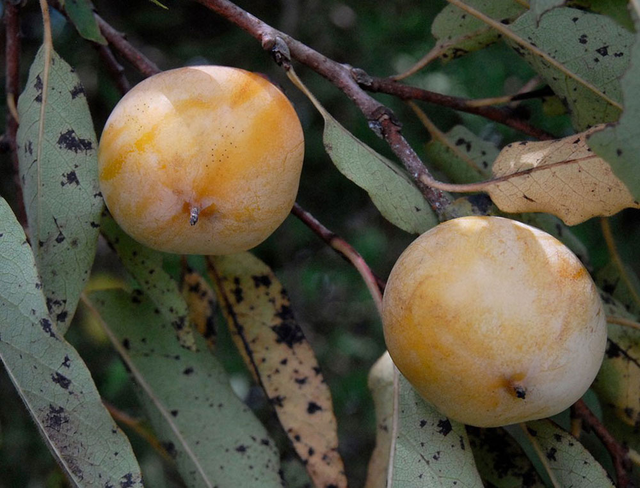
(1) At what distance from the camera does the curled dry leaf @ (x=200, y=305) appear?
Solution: 253 millimetres
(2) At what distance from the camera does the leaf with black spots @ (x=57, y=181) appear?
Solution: 199 millimetres
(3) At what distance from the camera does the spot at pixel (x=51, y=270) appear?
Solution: 196 millimetres
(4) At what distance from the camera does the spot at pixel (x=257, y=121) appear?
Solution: 189 millimetres
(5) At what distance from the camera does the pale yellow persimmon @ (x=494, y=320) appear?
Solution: 173 millimetres
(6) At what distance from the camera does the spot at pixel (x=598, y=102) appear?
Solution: 209 millimetres
